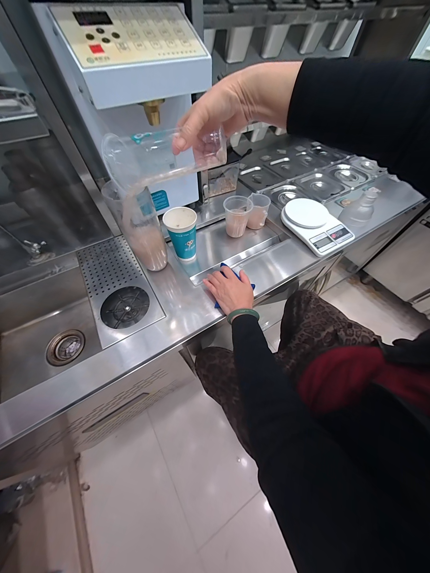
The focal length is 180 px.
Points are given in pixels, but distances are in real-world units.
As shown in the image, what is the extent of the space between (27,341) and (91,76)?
2.389 ft

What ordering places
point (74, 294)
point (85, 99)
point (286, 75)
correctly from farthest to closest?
point (74, 294), point (85, 99), point (286, 75)

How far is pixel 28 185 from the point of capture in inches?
18.83

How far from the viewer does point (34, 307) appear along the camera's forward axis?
1.986 ft

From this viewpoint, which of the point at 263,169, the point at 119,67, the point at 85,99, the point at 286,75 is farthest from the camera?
the point at 263,169

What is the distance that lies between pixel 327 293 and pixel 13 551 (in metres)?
1.874

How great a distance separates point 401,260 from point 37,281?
167.0 centimetres

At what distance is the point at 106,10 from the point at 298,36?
0.538 meters

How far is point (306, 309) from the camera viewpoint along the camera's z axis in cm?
60.0

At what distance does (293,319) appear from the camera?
627 millimetres

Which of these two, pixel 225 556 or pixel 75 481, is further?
pixel 75 481

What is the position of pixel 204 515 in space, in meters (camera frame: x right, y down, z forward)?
(-0.043, 0.919, 0.742)

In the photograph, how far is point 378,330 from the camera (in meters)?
1.166

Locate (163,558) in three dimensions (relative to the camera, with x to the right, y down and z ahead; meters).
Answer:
(-0.191, 1.003, 0.682)

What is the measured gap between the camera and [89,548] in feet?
2.317

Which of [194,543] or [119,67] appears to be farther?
[194,543]

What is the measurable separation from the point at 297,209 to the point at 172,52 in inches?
18.23

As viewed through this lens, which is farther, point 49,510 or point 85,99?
point 49,510

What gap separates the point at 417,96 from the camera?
7.20 inches

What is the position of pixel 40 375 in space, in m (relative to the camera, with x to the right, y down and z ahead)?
(-0.505, 0.256, 0.533)

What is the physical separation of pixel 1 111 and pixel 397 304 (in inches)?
72.56

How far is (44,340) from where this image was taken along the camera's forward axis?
0.604m

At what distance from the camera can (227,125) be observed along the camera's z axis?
276mm
